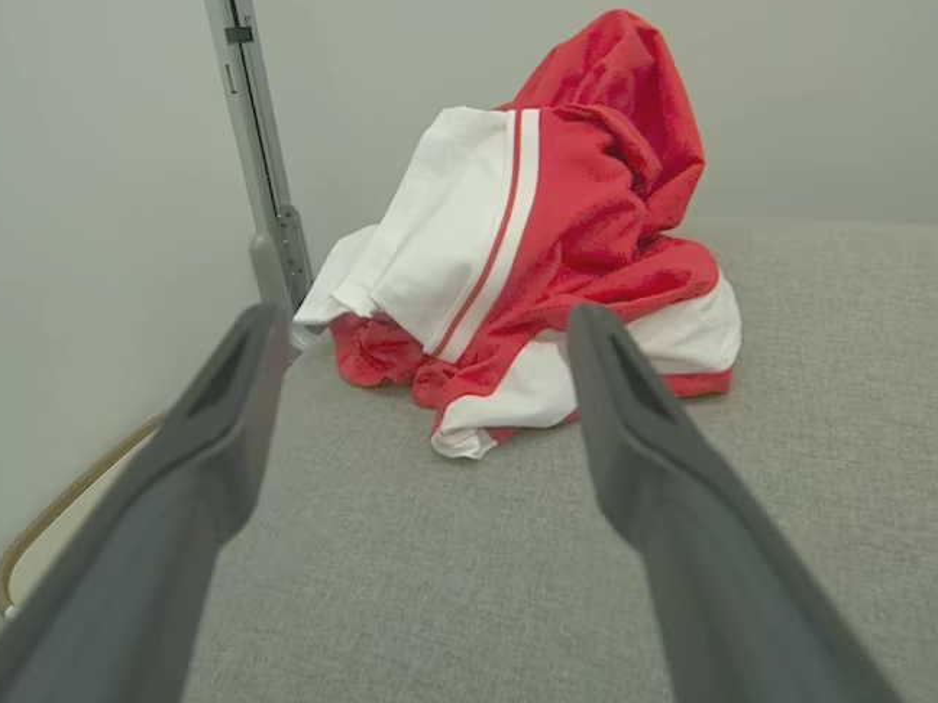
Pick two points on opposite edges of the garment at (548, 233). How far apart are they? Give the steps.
Actual size ~ 23.6 cm
Edge pixels: (304, 301), (691, 194)
Apparent size = sqrt((691 - 304)**2 + (301 - 194)**2) = 402 px
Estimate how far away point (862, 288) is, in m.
0.401
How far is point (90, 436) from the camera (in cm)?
68.5
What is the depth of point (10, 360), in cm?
59.9
